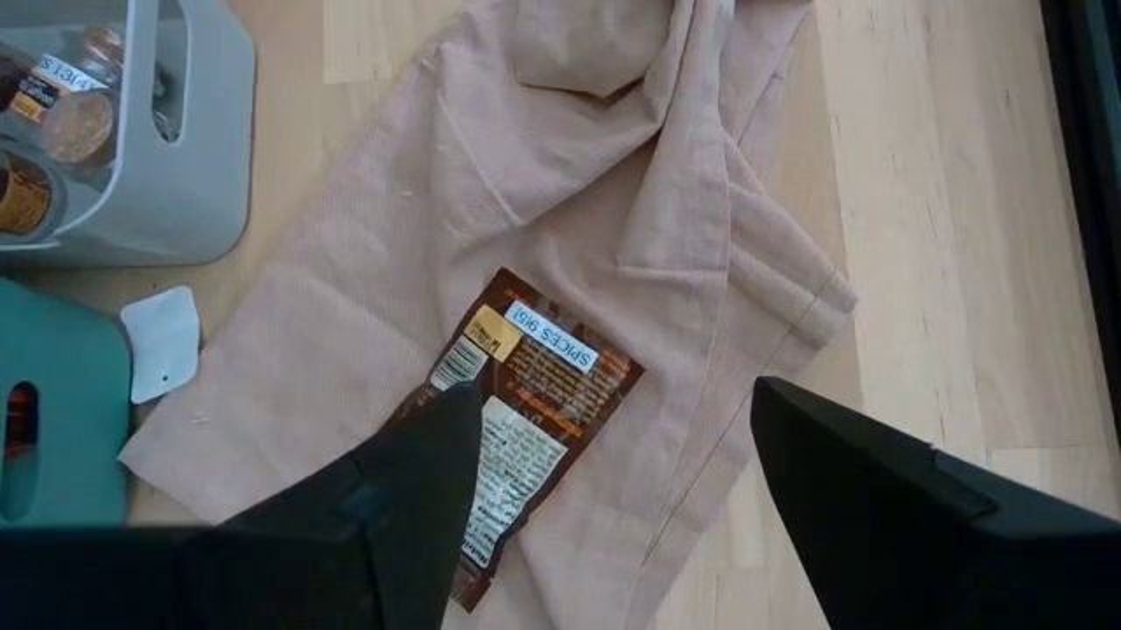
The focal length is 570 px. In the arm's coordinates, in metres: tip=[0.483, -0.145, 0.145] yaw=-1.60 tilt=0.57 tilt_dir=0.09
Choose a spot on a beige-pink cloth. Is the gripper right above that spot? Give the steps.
Beige-pink cloth: pixel (557, 158)
Going straight down, the gripper lands at: (607, 421)
Error right in the image ≈ -0.020 m
Error up in the image ≈ 0.110 m
Image right, in the arm's axes = (cos(yaw), sin(yaw)) = (cos(-1.60), sin(-1.60)) = (-0.029, -1.000)
Image up, in the arm's axes = (-sin(yaw), cos(yaw)) = (1.000, -0.029)
Move = error right × image right + error up × image up = -0.020 × (-0.029, -1.000) + 0.110 × (1.000, -0.029) = (0.111, 0.017) m
New position = tip + move = (0.483, -0.145) + (0.111, 0.017) = (0.594, -0.128) m
Length of the move = √(0.111² + 0.017²) = 0.112 m
Lined up (within 0.02 m)? 0.112 ≥ 0.02, so no
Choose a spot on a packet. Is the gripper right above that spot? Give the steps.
Packet: pixel (554, 375)
Going straight down, the gripper lands at: (607, 421)
Error right in the image ≈ -0.022 m
Error up in the image ≈ 0.018 m
Image right, in the arm's axes = (cos(yaw), sin(yaw)) = (cos(-1.60), sin(-1.60)) = (-0.029, -1.000)
Image up, in the arm's axes = (-sin(yaw), cos(yaw)) = (1.000, -0.029)
Move = error right × image right + error up × image up = -0.022 × (-0.029, -1.000) + 0.018 × (1.000, -0.029) = (0.019, 0.021) m
New position = tip + move = (0.483, -0.145) + (0.019, 0.021) = (0.502, -0.124) m
Length of the move = √(0.019² + 0.021²) = 0.028 m
Lined up (within 0.02 m)? 0.028 ≥ 0.02, so no
